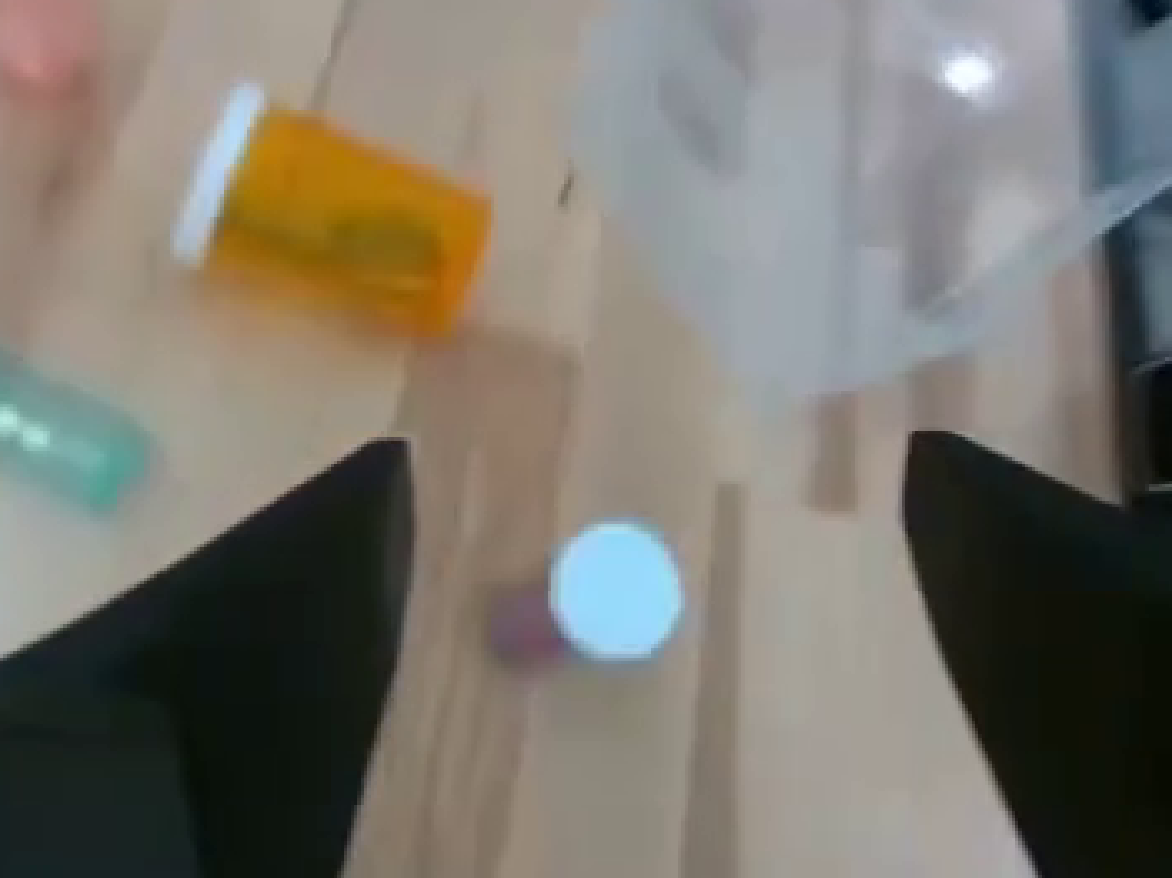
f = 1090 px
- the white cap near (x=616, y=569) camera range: 21.4 centimetres.
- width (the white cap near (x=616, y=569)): 2.6 centimetres.
